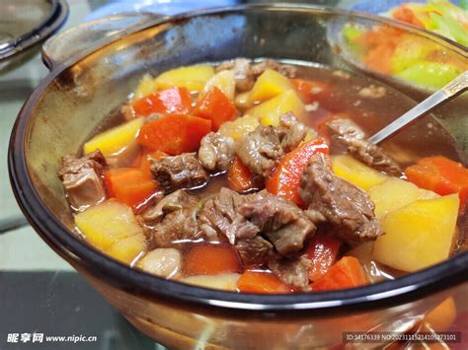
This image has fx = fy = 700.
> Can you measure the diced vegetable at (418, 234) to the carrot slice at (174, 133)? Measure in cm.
approx 14.3 cm
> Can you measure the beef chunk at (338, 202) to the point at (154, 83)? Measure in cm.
approx 17.5 cm
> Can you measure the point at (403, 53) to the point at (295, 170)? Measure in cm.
approx 13.4 cm
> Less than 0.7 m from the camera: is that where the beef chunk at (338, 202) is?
Yes.
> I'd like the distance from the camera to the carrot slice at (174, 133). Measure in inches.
It's roughly 14.8 in from the lens.
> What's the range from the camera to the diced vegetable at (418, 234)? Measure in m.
I'd say 0.302 m.
